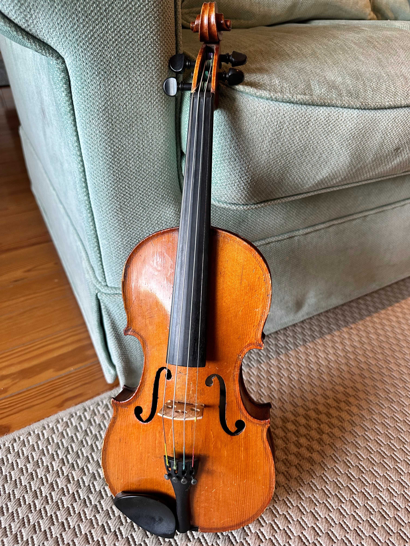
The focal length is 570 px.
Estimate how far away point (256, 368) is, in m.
0.892
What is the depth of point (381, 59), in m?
0.704
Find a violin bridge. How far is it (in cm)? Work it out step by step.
Pixel: (181, 410)
Edge pixels: (159, 410), (203, 412)
Size in pixels = sqrt((203 - 159)^2 + (412 - 410)^2) = 44 px
True size: about 4.6 cm
Depth = focal length * true size / size in pixels = 570 * 4.6 / 44 = 59.6 cm
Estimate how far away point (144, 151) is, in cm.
65.1
